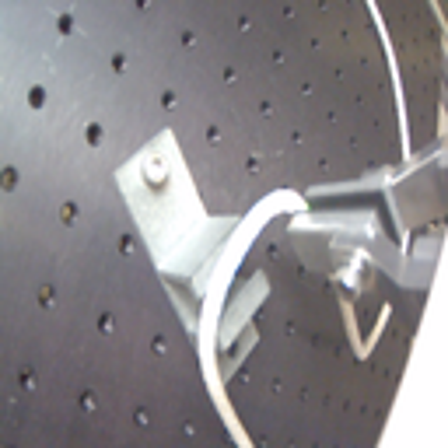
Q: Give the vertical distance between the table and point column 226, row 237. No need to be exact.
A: About 3 cm.
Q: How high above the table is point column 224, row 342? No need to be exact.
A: About 3 cm.
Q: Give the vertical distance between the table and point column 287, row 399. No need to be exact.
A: About 0 cm.
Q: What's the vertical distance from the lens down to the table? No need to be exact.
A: About 14 cm.
